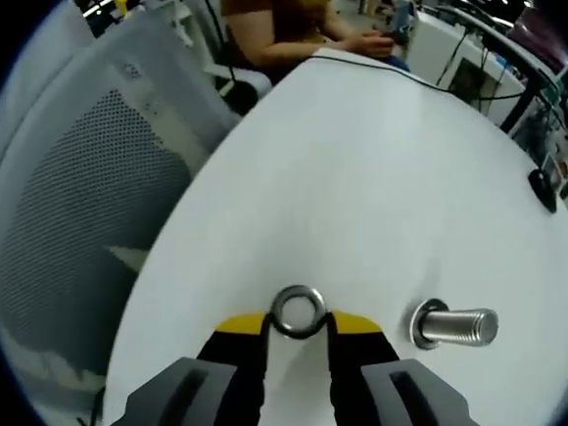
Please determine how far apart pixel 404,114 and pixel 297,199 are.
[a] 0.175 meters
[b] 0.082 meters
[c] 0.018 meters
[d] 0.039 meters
a
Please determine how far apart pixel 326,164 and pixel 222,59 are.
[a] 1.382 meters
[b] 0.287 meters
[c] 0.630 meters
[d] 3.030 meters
c
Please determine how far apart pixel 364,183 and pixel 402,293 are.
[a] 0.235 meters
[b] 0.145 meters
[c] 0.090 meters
c
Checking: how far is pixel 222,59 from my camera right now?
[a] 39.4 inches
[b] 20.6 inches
b
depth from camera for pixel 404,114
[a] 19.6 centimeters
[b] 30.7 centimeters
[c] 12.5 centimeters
a
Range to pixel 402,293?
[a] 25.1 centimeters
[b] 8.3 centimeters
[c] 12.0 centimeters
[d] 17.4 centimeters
c
